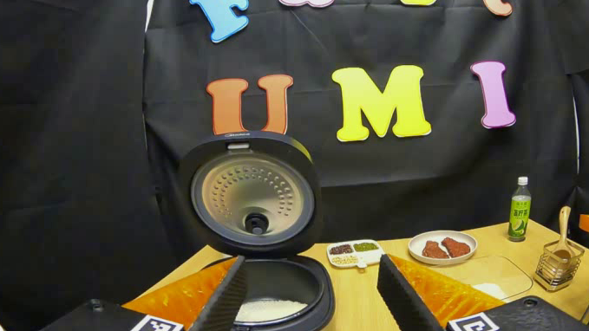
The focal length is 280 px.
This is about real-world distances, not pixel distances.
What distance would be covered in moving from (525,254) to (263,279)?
2.176 feet

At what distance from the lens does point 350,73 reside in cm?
93.0

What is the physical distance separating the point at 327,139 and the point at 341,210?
290 millimetres

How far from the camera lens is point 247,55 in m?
0.94

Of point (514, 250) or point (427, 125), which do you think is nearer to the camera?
point (514, 250)

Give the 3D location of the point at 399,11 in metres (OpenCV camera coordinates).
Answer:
(0.394, -0.666, 0.850)

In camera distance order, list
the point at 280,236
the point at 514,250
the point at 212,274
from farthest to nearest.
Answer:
the point at 514,250, the point at 280,236, the point at 212,274

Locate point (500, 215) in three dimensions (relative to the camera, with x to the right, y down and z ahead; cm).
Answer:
(81.9, 25.3, 87.3)

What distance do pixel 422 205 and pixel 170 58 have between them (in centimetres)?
115.5

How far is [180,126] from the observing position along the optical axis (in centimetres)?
95.1

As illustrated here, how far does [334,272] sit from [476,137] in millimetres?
739

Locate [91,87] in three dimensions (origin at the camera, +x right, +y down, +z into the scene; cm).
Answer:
(-68.7, -26.7, 70.5)

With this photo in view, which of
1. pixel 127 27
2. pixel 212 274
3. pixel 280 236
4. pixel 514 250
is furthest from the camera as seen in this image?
pixel 127 27

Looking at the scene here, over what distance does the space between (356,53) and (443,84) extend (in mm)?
357

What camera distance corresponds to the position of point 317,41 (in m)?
0.92

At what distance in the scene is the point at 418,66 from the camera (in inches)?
35.05

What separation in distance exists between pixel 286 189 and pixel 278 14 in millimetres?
852

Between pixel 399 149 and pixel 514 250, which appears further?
pixel 399 149

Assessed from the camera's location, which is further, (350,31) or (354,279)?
(350,31)

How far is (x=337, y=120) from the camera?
95.0cm

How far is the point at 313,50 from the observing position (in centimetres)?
92.7

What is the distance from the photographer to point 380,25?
34.45 inches

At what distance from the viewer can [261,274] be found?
443 millimetres
